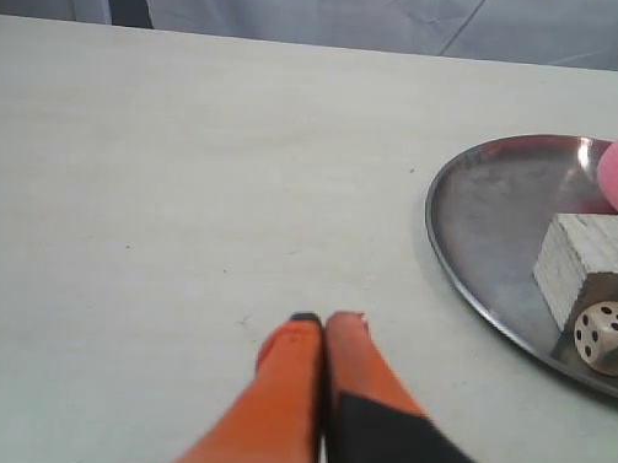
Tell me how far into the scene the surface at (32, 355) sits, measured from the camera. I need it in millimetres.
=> 321 millimetres
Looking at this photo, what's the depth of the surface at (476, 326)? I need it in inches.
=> 14.0 inches
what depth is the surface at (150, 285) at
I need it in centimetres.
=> 36.5 centimetres
